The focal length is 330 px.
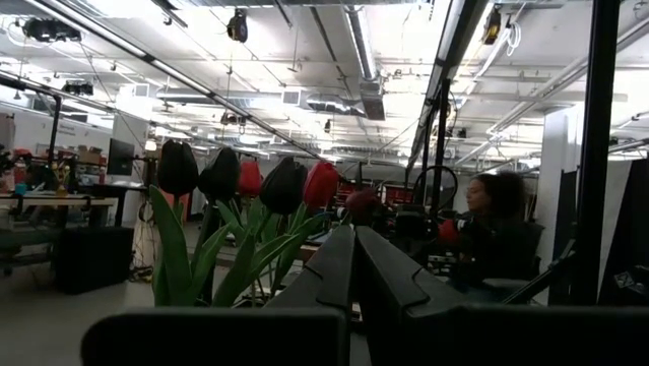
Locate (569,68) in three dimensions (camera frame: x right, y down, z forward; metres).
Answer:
(2.804, -1.309, 3.728)

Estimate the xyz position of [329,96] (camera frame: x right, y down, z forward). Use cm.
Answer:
(7.9, -137.5, 523.6)

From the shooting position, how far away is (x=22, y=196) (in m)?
2.591

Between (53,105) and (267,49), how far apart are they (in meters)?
2.575

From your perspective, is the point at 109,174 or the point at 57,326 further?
the point at 109,174

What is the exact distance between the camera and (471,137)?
5.233m

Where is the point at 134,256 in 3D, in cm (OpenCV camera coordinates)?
(-214.7, 83.4, 369.4)

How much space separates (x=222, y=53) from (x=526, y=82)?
12.902 ft

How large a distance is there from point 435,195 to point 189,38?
347.1 cm

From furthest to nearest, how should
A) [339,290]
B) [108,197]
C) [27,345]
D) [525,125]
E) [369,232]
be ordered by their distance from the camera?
[525,125] > [108,197] > [27,345] > [369,232] > [339,290]

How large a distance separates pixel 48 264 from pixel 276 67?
349.5 cm

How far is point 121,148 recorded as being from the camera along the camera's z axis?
3932 mm

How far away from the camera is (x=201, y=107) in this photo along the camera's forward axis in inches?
210.91

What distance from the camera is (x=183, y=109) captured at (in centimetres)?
532.4

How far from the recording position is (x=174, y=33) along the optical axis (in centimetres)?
379.3

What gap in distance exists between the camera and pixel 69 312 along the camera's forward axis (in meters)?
2.601

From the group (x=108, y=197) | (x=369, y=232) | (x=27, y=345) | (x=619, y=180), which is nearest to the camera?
(x=369, y=232)

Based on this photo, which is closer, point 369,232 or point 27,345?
point 369,232

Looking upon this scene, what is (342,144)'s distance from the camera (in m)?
5.542

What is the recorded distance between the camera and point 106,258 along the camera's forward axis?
322.2 cm

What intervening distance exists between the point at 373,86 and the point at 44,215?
155.08 inches

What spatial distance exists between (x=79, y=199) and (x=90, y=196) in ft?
0.802

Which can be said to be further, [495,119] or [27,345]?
[495,119]
